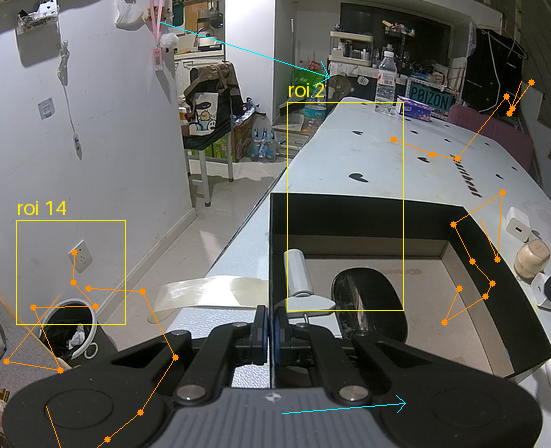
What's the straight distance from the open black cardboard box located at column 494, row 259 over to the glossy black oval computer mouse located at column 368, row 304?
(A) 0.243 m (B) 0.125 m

(B)

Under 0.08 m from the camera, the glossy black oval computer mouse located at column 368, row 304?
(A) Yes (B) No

(B)

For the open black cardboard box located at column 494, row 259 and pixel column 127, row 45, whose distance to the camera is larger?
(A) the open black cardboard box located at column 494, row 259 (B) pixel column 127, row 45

(B)

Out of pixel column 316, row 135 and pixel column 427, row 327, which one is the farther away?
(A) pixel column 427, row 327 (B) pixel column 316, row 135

(B)

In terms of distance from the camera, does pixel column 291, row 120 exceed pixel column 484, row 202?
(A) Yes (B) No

(A)

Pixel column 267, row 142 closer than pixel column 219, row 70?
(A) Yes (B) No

(B)

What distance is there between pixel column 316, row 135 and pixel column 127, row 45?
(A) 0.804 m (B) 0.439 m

(A)

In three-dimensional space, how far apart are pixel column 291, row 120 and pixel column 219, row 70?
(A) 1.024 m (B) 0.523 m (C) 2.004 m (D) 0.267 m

(A)

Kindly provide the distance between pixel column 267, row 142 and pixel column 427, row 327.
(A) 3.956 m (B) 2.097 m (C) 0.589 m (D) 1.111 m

(B)

